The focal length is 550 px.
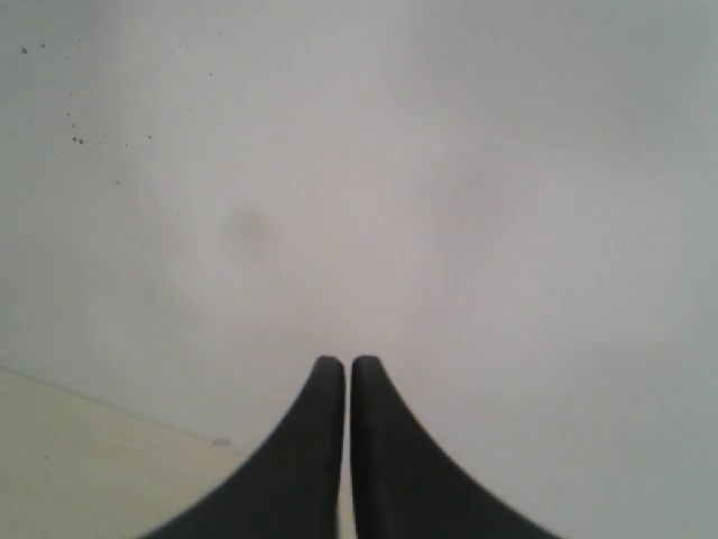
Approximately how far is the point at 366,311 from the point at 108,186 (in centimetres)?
36.2

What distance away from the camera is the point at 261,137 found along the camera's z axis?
65.2 cm

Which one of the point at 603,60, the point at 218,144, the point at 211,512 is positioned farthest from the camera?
the point at 218,144

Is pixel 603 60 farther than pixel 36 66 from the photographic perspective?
No

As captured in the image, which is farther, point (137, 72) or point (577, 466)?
point (137, 72)

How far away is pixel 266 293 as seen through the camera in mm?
667

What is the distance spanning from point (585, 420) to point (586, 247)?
190 mm

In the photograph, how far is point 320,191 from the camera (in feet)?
2.110

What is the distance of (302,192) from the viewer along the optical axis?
64.8 cm

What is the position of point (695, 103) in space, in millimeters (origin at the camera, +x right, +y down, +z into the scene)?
(341, -144, 565)

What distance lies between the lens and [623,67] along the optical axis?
57.3 cm

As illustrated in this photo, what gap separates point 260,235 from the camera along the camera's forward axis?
2.174ft

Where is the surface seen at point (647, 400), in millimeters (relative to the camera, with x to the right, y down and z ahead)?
(311, 165, 597)

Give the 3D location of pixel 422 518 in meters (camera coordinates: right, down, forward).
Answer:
(0.007, 0.030, 0.062)

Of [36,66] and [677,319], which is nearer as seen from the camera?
[677,319]

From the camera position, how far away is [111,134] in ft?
2.281

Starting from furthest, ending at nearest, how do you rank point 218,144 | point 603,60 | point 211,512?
point 218,144 > point 603,60 > point 211,512

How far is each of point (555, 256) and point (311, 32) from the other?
37.0cm

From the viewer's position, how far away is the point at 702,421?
1.937 feet

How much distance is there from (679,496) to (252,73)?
66.7cm

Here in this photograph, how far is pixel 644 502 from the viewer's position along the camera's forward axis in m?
0.606

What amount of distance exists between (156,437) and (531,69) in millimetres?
598

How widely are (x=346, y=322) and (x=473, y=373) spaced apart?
15.6 cm
